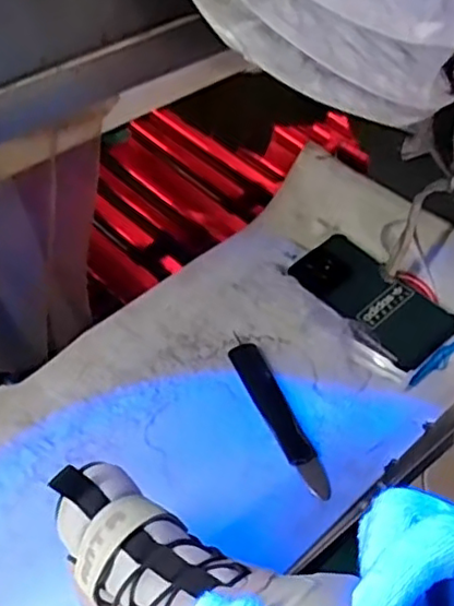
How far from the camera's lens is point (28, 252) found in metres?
0.58

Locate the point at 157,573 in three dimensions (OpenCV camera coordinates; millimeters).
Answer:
(-36, 138, 336)

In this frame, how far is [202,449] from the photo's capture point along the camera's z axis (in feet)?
1.93

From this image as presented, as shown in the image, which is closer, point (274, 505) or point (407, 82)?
point (407, 82)

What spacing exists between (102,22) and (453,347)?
39.8cm

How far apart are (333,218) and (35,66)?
34.9 centimetres

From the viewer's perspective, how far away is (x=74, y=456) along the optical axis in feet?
1.89

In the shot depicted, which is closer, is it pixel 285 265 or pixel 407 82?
pixel 407 82

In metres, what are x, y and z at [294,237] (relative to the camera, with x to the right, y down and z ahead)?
(0.073, -0.068, 0.753)

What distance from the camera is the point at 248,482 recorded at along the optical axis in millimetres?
563

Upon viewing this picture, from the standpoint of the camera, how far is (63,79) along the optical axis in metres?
0.52

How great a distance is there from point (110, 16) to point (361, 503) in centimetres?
40.9

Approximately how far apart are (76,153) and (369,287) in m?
0.30

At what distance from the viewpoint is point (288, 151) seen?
3.104 feet

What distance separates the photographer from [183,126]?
0.92 meters

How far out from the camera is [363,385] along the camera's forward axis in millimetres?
619

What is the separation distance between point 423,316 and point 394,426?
0.12 meters

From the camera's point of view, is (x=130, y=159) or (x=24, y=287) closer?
(x=24, y=287)

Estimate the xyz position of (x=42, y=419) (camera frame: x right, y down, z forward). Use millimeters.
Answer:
(-162, 103, 604)

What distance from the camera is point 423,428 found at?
59.4 cm

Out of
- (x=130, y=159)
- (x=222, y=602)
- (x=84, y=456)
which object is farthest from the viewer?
(x=130, y=159)

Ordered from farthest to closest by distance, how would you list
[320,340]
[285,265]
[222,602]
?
[285,265], [320,340], [222,602]

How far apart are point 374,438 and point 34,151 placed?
0.35 meters
